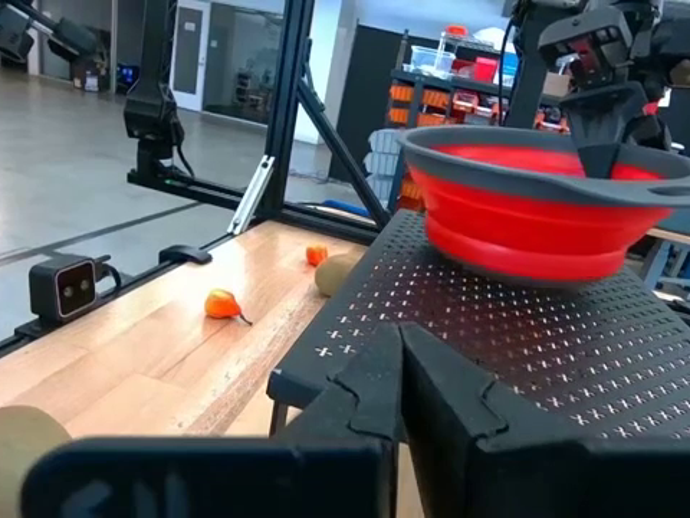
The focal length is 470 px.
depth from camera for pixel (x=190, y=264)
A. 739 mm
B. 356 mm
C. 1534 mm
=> A. 739 mm
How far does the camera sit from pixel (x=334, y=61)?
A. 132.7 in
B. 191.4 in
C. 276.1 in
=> B. 191.4 in
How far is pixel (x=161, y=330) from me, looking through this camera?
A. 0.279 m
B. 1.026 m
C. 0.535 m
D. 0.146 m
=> C. 0.535 m
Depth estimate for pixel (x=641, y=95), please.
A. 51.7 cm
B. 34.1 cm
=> B. 34.1 cm
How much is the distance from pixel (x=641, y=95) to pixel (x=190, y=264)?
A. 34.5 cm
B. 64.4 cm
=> B. 64.4 cm
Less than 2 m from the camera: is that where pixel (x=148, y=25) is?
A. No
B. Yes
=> B. Yes
